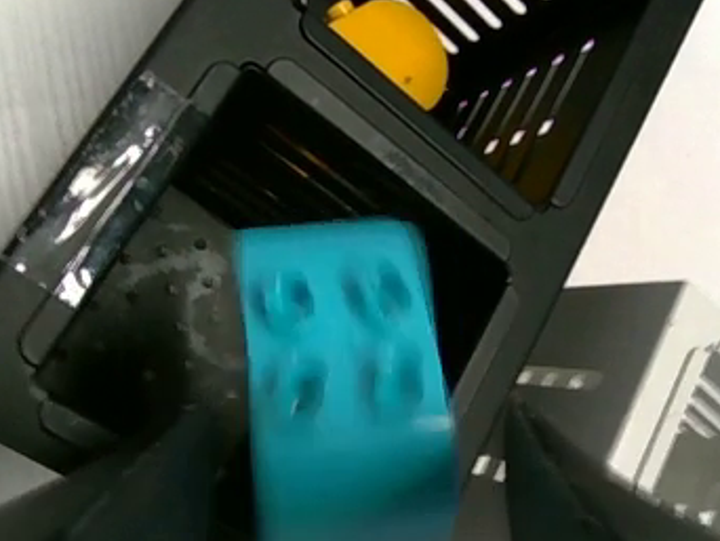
- If this photo were printed as a transparency, would the black container seen at <601, 127> appear on the right or left when viewed face-down?
A. right
B. left
- B
- Starting a slow upward pan at the bottom of the picture, which would a viewer see before the other: the blurred teal lego seen at <346, 388> or the orange lego seen at <392, 45>?
A. the blurred teal lego
B. the orange lego
- A
- Would the orange lego seen at <392, 45> need a longer hook than the blurred teal lego seen at <346, 388> to pull it in to the camera?
A. yes
B. no
- A
